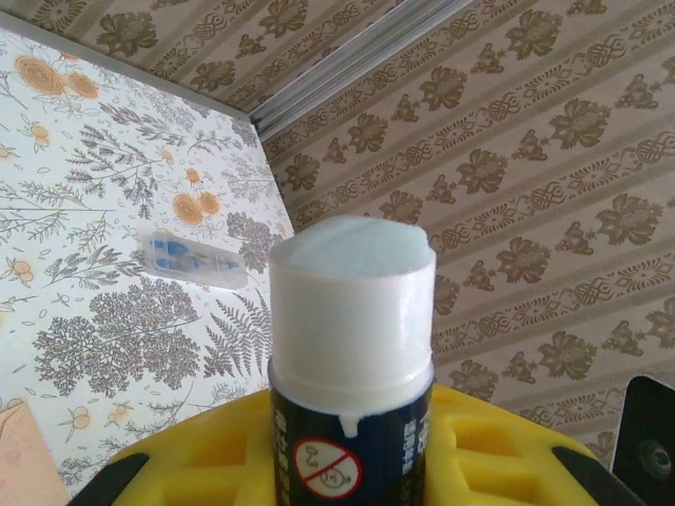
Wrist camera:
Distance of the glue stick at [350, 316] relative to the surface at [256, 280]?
~49.7 centimetres

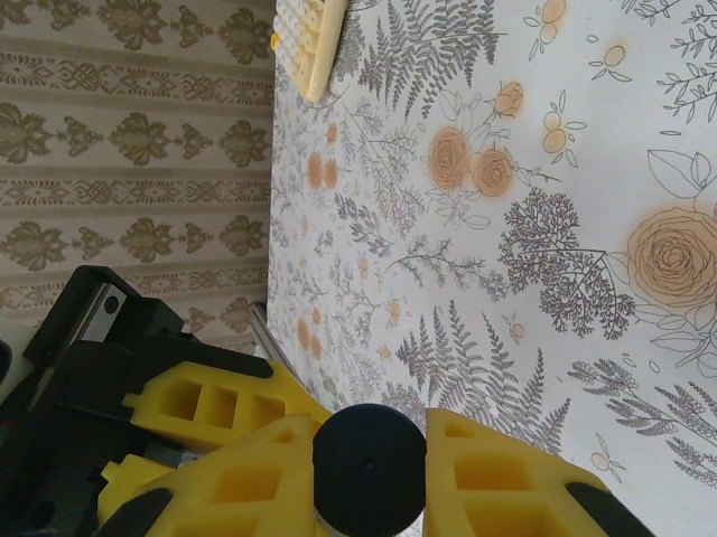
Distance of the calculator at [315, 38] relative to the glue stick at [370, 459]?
~38.5 centimetres

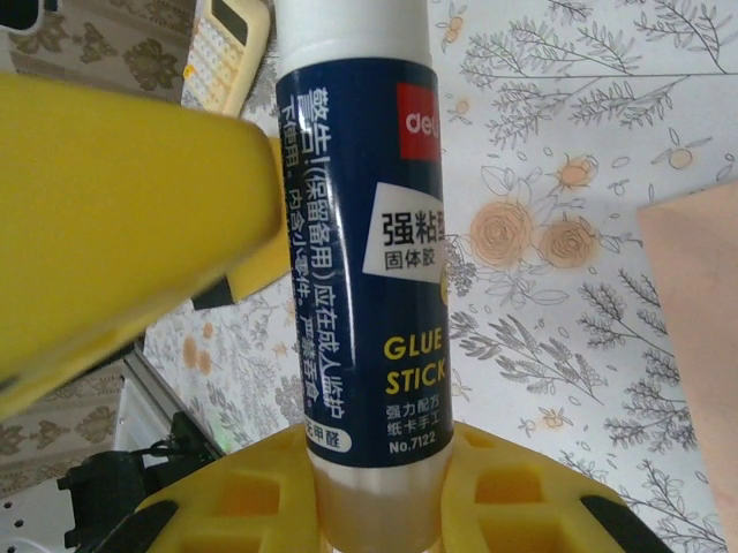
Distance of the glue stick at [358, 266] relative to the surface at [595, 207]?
~21.5 centimetres

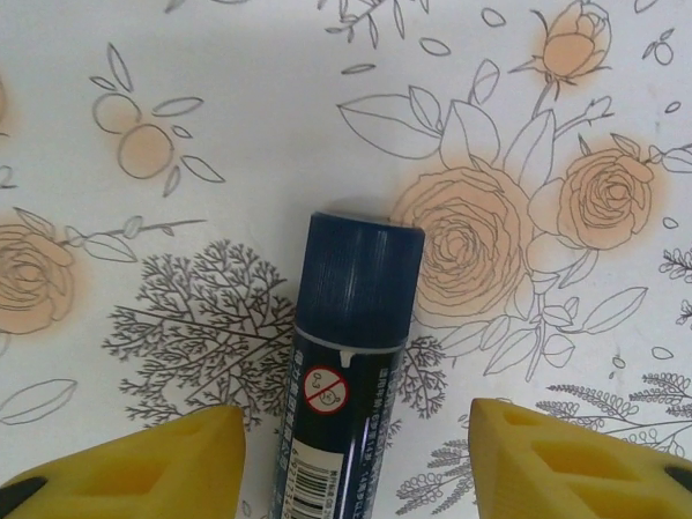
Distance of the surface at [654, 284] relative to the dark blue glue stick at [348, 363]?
~9.0 centimetres

